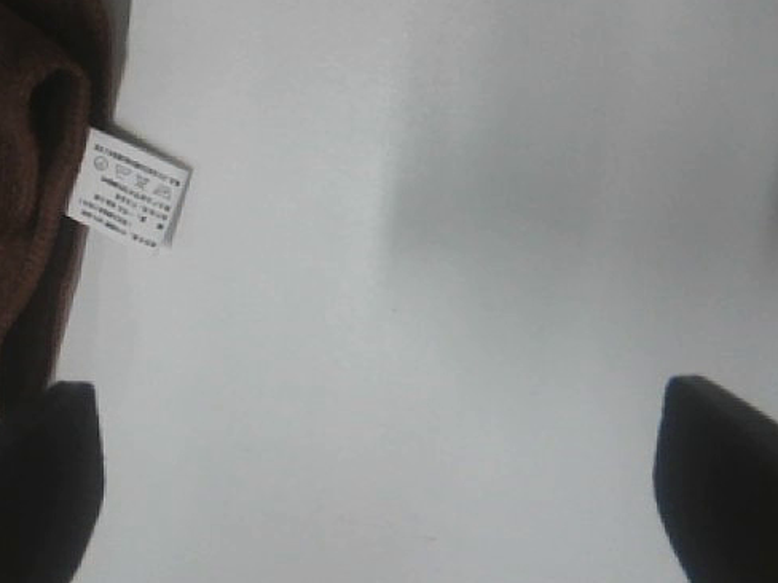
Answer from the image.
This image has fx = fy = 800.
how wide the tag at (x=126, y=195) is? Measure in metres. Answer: 0.029 m
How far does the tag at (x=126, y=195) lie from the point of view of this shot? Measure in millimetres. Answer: 213 mm
